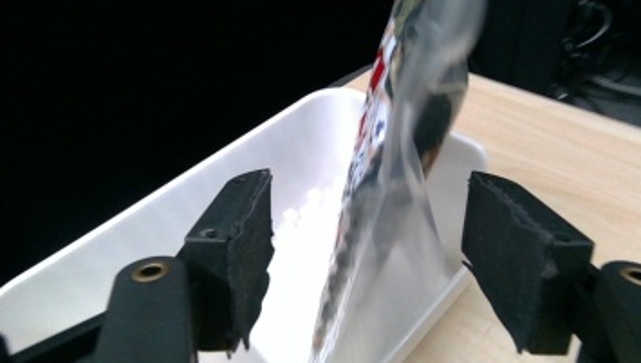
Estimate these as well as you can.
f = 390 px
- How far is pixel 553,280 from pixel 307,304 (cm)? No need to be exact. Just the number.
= 21
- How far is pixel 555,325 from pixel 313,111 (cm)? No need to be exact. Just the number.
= 24
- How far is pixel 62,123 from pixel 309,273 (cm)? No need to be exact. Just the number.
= 75
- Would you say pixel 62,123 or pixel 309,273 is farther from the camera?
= pixel 62,123
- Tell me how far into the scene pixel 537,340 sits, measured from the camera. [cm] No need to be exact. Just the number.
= 7
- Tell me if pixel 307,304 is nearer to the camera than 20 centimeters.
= No
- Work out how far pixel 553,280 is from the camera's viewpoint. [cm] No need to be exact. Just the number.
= 7
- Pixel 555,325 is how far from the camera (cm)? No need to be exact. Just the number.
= 7
